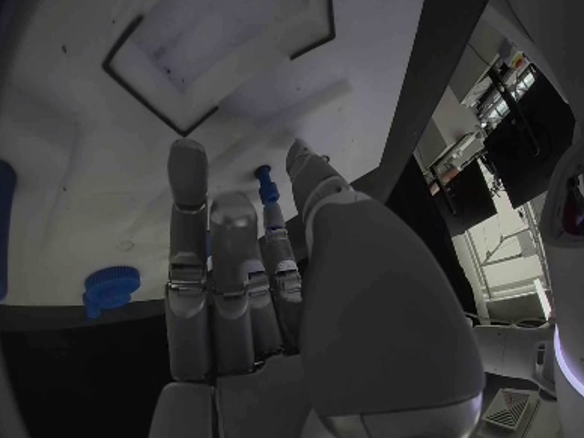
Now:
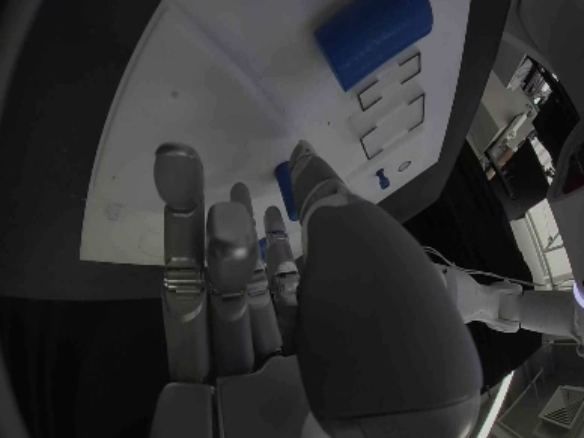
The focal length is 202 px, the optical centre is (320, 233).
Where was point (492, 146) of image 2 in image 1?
[438, 163]
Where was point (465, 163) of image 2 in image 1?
[410, 178]
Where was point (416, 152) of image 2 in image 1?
[339, 144]
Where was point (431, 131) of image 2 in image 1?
[367, 107]
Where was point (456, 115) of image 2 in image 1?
[414, 90]
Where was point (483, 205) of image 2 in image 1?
[426, 221]
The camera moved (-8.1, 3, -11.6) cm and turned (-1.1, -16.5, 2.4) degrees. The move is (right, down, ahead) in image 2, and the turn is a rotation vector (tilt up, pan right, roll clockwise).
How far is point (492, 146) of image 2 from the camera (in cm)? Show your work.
Same point in image 1: (438, 163)
Lens distortion: too large to triangulate
Depth by eye ≈ 121.4 cm
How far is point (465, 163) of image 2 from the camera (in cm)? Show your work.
Same point in image 1: (410, 178)
Lens distortion: too large to triangulate
Depth by eye ≈ 129.3 cm
